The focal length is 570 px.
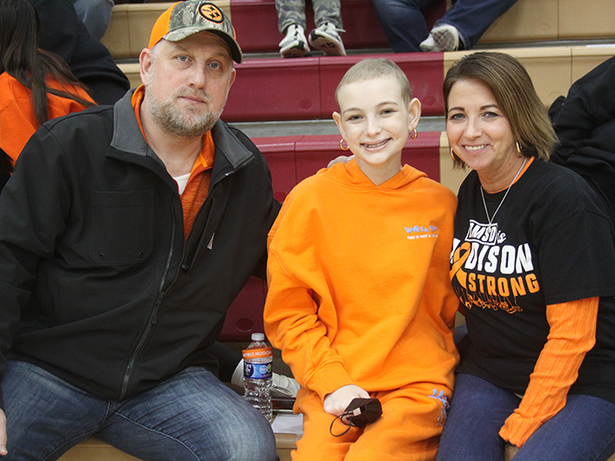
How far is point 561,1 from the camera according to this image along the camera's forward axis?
2646 mm

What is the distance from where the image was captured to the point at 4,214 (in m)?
1.26

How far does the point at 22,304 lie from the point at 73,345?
146 millimetres

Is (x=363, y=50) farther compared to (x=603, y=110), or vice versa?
(x=363, y=50)

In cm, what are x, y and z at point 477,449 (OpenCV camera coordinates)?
(34, 45, 116)

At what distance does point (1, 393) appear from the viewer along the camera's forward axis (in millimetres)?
1192

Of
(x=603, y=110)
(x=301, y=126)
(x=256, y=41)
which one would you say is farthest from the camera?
(x=256, y=41)

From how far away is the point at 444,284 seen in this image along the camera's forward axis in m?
1.38

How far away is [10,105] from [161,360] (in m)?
0.87

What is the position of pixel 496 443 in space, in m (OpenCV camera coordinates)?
(0.40, 0.44, 1.19)

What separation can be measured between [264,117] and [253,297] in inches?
36.7

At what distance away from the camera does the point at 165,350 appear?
1.37 m

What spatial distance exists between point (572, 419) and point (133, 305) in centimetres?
97

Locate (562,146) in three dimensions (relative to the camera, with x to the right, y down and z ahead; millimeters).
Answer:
(770, -253, 1722)

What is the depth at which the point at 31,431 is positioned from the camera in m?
1.22

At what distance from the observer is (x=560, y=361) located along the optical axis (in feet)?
3.73

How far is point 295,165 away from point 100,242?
33.1 inches

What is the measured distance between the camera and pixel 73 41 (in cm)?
205

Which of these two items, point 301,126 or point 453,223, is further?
point 301,126

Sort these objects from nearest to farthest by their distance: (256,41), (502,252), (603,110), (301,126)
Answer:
1. (502,252)
2. (603,110)
3. (301,126)
4. (256,41)

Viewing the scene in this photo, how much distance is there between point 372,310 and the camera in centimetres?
133

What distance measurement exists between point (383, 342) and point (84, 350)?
69cm

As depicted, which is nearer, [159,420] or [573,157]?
[159,420]
